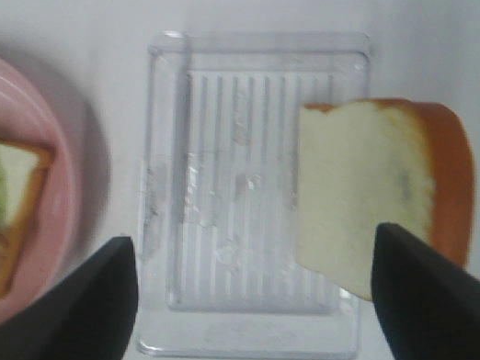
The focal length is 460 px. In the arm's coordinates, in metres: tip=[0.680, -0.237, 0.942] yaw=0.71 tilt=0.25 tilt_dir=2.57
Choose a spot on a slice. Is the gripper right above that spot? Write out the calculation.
Slice: pixel (381, 160)
Going straight down, the gripper lands at: (259, 151)
Gap right in the picture ≈ 0.057 m
Gap up in the picture ≈ 0.012 m
Picture right, in the arm's axes = (cos(yaw), sin(yaw)) = (cos(0.71), sin(0.71)) = (0.758, 0.652)
Picture up, in the arm's axes = (-sin(yaw), cos(yaw)) = (-0.652, 0.758)
Move = gap right * picture right + gap up * picture up = 0.057 * (0.758, 0.652) + 0.012 * (-0.652, 0.758) = (0.035, 0.046) m
New position = tip + move = (0.680, -0.237) + (0.035, 0.046) = (0.715, -0.191) m
Distance to move = sqrt(0.035^2 + 0.046^2) = 0.058 m
Lined up (within 0.02 m)? 0.058 >= 0.02, so no
